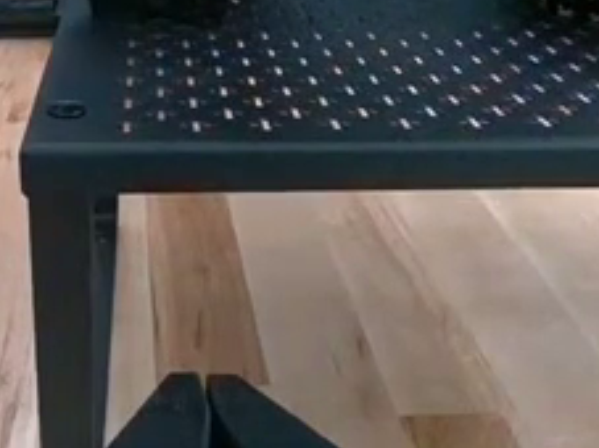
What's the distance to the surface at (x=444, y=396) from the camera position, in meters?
0.334 meters

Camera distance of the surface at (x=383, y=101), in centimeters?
21.6 centimeters

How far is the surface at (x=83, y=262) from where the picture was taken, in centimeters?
19.2 centimeters

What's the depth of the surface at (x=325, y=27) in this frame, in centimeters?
26.2 centimeters

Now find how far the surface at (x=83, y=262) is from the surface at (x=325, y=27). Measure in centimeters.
11.1 centimeters

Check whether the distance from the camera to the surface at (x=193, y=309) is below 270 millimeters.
Nope

